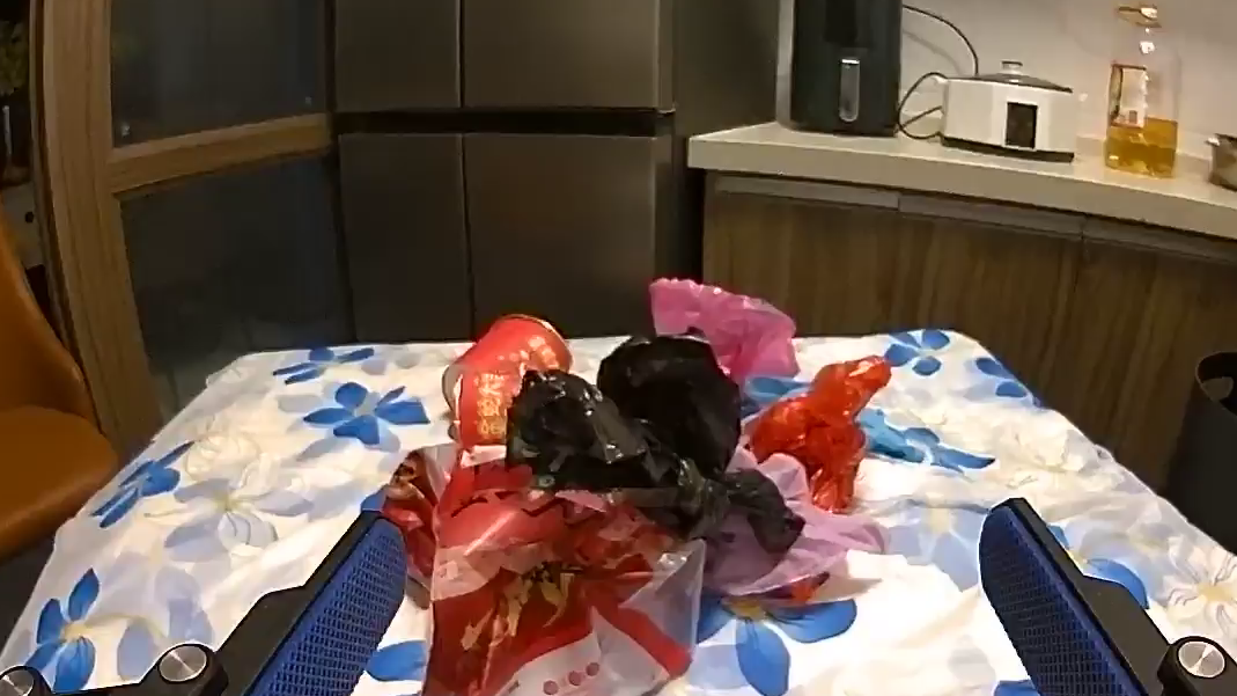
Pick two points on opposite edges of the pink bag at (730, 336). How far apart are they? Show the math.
True size ~ 11.5 cm
Opposite edges: (652, 313), (795, 355)
Apparent size = sqrt((795 - 652)**2 + (355 - 313)**2) = 149 px
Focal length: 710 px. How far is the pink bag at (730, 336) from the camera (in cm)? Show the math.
Depth = focal length * true size / apparent size = 710 * 11.5 / 149 = 54.8 cm
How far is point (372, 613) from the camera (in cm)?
9.4
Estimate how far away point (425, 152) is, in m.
1.168
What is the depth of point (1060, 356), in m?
1.021
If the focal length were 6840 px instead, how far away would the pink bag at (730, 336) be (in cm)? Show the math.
Depth = focal length * true size / apparent size = 6840 * 11.5 / 149 = 527.9 cm
